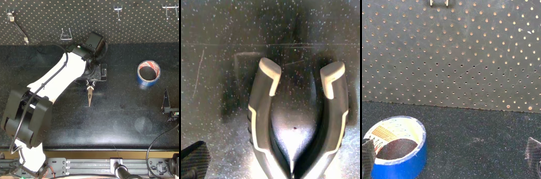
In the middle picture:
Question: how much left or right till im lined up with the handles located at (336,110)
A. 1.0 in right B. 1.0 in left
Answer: A.

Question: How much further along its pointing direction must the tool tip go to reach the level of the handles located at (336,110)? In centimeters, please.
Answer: 0.8 cm

